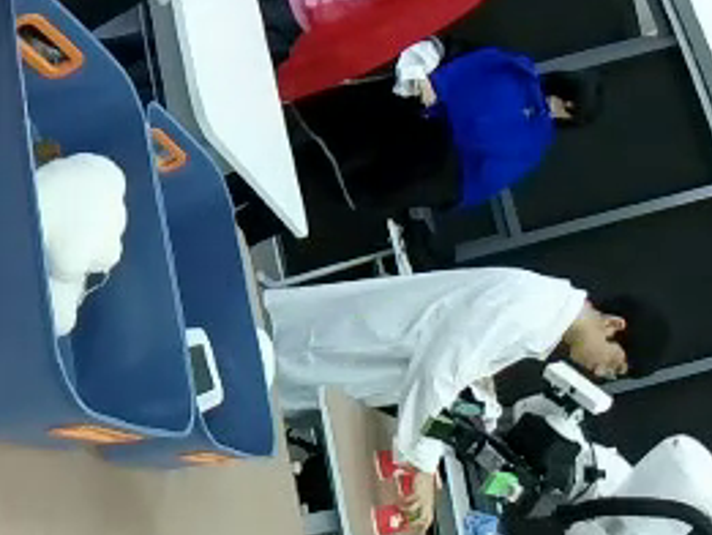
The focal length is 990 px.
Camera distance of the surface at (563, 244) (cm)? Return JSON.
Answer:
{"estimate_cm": 509.3}
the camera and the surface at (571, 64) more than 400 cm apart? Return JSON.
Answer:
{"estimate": true}
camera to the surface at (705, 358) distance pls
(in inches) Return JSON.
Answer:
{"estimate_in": 186.9}
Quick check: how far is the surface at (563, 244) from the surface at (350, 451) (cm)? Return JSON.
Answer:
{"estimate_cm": 304.6}
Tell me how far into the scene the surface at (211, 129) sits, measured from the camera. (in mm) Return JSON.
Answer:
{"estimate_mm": 1461}
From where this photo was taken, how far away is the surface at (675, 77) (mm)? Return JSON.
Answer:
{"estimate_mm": 5069}
